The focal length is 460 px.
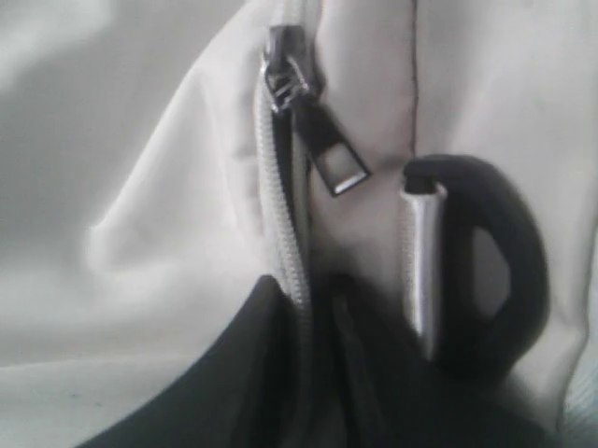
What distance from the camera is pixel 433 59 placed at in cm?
12.6

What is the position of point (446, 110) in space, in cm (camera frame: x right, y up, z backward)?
(4.0, 2.6, -12.6)

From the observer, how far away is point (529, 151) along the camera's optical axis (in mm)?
111

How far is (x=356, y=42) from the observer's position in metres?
0.119

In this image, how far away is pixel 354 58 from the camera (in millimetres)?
119

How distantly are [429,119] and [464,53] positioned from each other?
0.019 m

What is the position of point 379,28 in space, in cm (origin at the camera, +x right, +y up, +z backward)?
(2.1, 4.6, -12.1)

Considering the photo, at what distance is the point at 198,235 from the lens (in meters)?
0.175

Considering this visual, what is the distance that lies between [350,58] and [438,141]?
0.033 meters

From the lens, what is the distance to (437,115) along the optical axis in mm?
127

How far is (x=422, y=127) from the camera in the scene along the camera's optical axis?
0.129m

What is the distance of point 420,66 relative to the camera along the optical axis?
12.7 centimetres

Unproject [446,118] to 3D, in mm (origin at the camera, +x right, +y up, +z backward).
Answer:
(40, 24, -126)

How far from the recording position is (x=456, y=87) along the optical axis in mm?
124

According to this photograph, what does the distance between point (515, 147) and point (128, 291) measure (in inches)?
5.73
